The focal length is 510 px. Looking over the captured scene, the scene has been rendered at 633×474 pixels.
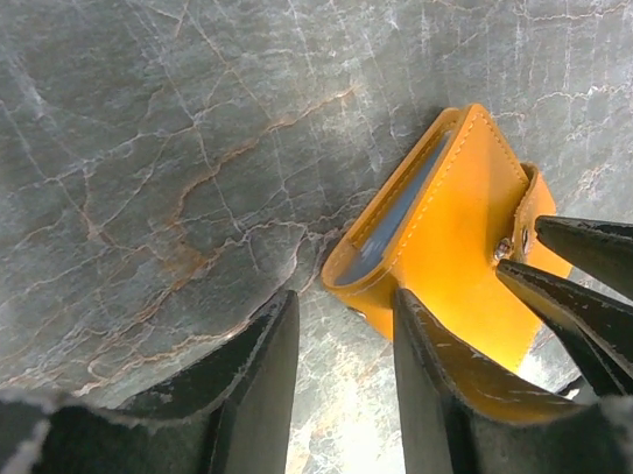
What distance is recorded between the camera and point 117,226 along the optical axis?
120 mm

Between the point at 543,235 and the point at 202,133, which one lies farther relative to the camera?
the point at 543,235

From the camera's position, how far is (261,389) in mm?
87

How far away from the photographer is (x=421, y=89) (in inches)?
6.29

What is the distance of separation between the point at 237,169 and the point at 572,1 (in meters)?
0.154

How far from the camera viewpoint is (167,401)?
7.3cm

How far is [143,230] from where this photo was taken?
4.89 inches

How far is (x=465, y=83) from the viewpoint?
6.70 inches

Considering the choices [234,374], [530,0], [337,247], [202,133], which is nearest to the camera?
[234,374]

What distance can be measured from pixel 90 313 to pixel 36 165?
3.6 cm

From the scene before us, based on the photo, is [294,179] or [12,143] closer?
[12,143]

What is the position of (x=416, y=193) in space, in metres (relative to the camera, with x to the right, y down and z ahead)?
(0.030, -0.013, 0.149)

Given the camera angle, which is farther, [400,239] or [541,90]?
[541,90]

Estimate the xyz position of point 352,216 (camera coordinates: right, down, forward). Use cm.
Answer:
(1.2, -0.7, 15.8)

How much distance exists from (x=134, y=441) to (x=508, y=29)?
181mm

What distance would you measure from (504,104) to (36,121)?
15.1 cm

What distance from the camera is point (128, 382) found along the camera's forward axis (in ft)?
0.434

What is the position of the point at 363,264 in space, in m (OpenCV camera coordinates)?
(0.014, 0.008, 0.146)

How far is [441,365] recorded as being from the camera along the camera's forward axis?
8.8 cm

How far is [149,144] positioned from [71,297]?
0.039 metres

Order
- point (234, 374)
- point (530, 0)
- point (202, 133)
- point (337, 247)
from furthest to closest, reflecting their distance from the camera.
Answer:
point (530, 0), point (337, 247), point (202, 133), point (234, 374)

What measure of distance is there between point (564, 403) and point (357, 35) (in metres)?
0.113

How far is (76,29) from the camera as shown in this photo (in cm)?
10.6
